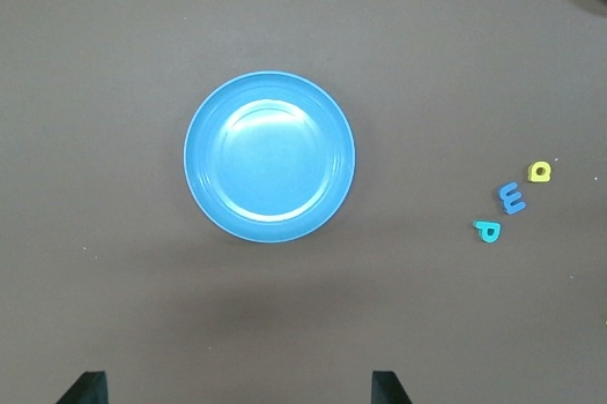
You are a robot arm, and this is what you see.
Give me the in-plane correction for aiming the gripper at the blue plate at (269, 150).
right by 10 mm, then up by 103 mm
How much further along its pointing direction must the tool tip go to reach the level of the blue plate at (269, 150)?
379 mm
